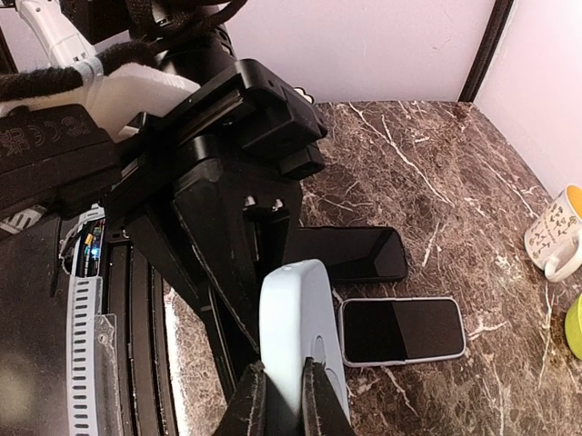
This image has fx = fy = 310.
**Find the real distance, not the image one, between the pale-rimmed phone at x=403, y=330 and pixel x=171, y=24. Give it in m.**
roughly 0.337 m

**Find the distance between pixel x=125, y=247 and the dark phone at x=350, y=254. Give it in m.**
roughly 0.284 m

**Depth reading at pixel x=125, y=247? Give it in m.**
roughly 0.366 m

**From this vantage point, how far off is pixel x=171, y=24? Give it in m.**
roughly 0.110 m

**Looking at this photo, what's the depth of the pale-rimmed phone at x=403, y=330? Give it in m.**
roughly 0.308 m

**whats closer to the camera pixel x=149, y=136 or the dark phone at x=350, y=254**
pixel x=149, y=136

